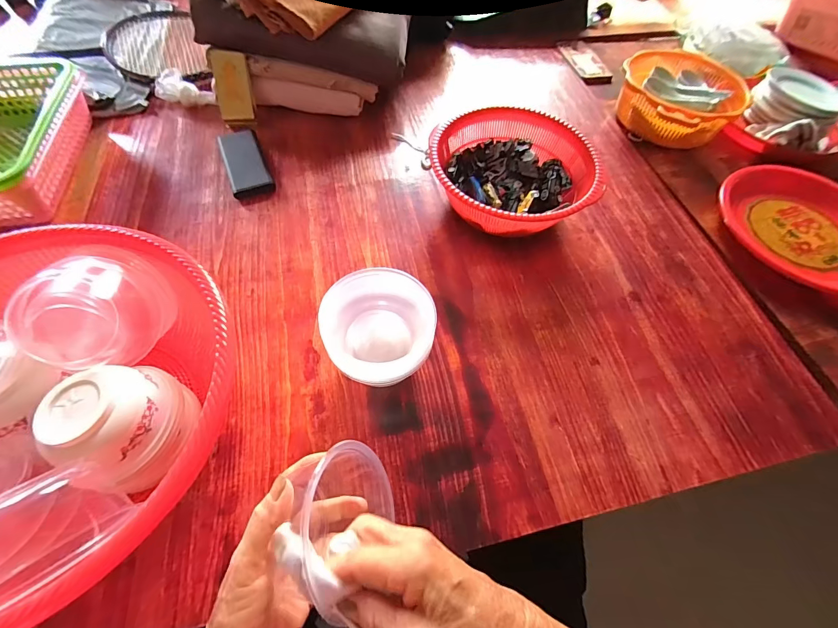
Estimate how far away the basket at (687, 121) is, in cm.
71.3
